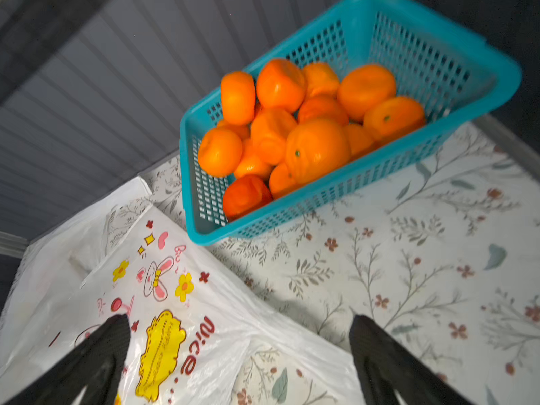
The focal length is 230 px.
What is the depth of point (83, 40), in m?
0.39
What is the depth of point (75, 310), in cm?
44.7
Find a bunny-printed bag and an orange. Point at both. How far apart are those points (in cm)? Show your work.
Bunny-printed bag: pixel (201, 322), depth ≈ 30.7 cm
Orange: pixel (367, 86), depth ≈ 30.5 cm
Offset in the image plane ≈ 37.2 cm
Depth offset = 30.7 - 30.5 = 0.2 cm
Straight-line distance = √(offset in the image plane² + depth offset²) = √(37.2² + 0.2²) = 37.2 cm
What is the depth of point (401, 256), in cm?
25.5
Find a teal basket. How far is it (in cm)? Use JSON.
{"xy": [453, 72], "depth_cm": 22.8}
